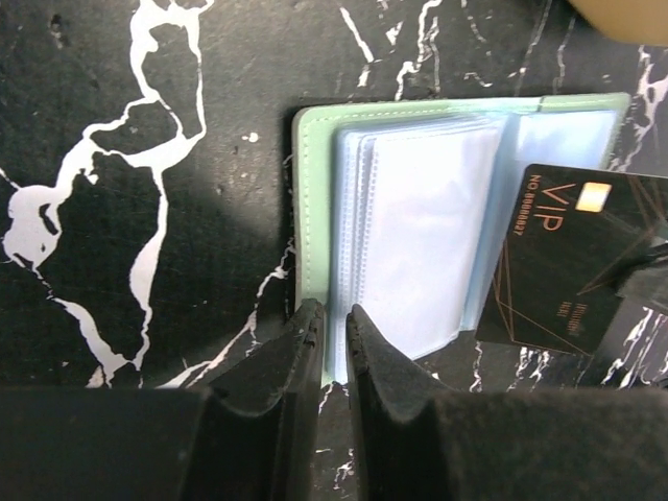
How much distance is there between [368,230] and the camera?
14.1 centimetres

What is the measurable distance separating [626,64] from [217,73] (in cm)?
18.1

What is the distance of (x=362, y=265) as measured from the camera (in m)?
0.146

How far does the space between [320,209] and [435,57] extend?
61 millimetres

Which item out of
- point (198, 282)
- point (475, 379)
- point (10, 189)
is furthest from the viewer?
point (475, 379)

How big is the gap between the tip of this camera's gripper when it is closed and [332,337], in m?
0.017

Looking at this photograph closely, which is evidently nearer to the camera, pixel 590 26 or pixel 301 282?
pixel 301 282

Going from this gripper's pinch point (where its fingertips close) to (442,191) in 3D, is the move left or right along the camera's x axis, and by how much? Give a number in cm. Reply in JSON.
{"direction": "right", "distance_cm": 3.7}

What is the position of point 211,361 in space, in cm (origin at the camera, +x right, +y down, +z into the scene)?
(-4.0, 3.7, 14.8)

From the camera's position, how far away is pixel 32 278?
111mm

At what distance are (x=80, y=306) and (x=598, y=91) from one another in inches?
8.35

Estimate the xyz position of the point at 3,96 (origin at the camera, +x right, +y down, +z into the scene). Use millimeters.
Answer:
(-69, -32, 94)

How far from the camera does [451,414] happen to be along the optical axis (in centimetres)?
3.3

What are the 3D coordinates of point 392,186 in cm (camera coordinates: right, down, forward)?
(1.8, -2.0, 13.8)

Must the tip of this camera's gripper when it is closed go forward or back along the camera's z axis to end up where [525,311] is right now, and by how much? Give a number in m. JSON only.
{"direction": "forward", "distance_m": 0.036}

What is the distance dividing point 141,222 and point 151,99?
0.031 meters

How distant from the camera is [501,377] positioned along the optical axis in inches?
10.04

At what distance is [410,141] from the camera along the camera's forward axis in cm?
13.5

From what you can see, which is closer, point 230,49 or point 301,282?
point 230,49

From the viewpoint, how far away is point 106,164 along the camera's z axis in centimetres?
10.9

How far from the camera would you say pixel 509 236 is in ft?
0.561

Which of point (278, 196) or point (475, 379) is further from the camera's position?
point (475, 379)

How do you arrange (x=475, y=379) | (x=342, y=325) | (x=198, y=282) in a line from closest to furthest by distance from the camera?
(x=198, y=282) → (x=342, y=325) → (x=475, y=379)

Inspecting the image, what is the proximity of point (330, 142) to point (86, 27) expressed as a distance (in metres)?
0.066

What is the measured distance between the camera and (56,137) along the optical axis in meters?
0.101

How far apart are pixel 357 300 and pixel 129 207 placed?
0.076 m

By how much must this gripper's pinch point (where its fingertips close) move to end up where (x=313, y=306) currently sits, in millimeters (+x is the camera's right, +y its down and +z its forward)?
(-5, -3, -15)
